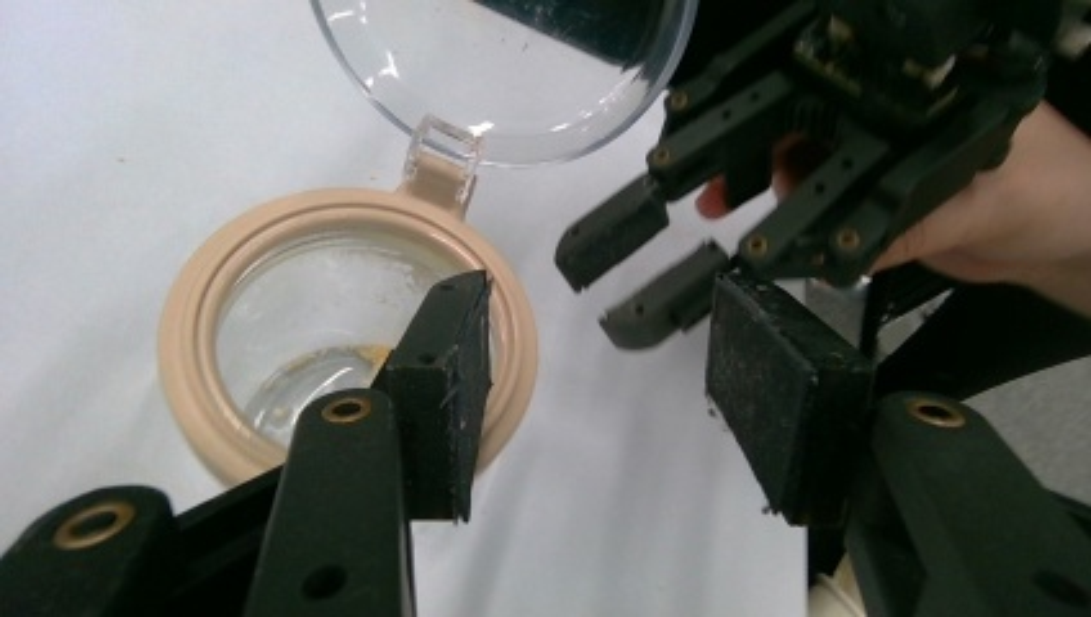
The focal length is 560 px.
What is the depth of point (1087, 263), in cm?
20.2
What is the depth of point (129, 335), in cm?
19.4
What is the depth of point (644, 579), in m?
0.212
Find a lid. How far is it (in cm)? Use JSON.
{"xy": [536, 70], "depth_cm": 12.8}
